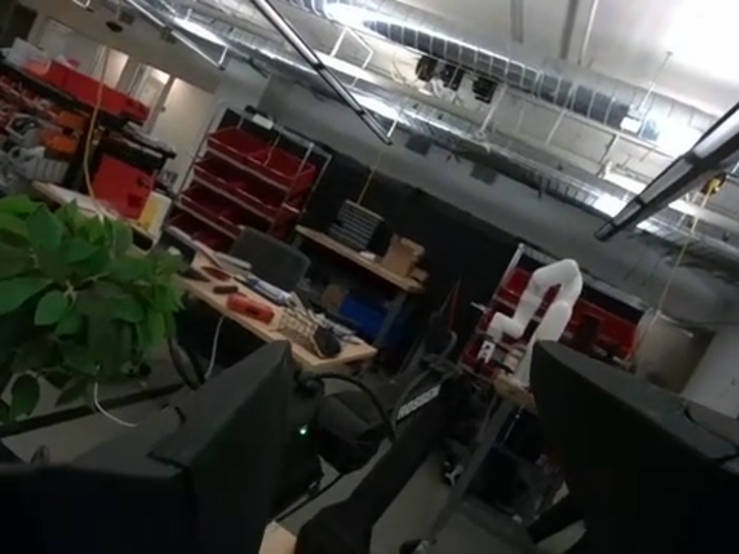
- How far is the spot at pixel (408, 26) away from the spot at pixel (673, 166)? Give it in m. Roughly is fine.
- 2.0 m
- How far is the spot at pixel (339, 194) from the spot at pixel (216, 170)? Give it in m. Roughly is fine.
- 1.2 m
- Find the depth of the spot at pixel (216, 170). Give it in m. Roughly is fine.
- 4.6 m
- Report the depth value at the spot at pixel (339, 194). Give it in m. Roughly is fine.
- 4.8 m
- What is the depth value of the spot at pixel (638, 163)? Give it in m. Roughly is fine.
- 4.3 m
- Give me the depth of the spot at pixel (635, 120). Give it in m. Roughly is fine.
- 3.5 m
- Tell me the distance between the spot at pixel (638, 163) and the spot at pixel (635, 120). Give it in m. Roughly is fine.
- 0.9 m
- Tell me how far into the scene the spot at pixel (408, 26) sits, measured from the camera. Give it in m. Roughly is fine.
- 3.6 m
